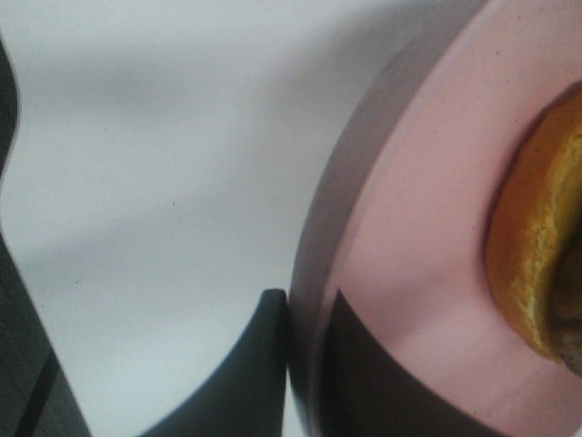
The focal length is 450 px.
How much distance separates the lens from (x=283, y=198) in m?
0.224

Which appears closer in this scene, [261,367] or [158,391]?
[261,367]

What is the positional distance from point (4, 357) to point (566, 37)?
111.6cm

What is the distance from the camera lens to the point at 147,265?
0.209 m

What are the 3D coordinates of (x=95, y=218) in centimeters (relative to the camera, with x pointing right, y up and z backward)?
(-8.1, -0.7, -18.9)

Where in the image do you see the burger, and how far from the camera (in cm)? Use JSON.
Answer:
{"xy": [537, 246], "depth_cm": 13.7}

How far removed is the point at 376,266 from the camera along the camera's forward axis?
127 millimetres

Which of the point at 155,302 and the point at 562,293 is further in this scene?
the point at 155,302

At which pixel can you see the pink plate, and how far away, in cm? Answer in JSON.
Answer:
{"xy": [410, 227], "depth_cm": 13.0}

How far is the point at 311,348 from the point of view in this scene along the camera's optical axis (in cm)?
8.8

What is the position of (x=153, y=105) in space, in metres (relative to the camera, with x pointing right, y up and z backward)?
(-0.054, 0.038, -0.178)

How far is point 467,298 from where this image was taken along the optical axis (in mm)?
151

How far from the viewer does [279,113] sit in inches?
7.98

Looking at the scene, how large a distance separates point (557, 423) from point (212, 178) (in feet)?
0.539

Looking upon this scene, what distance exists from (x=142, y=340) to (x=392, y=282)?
5.79 inches

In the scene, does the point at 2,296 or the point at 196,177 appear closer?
the point at 196,177

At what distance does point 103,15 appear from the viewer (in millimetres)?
158

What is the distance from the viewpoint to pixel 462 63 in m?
0.113

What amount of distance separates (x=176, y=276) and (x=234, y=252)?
29 mm
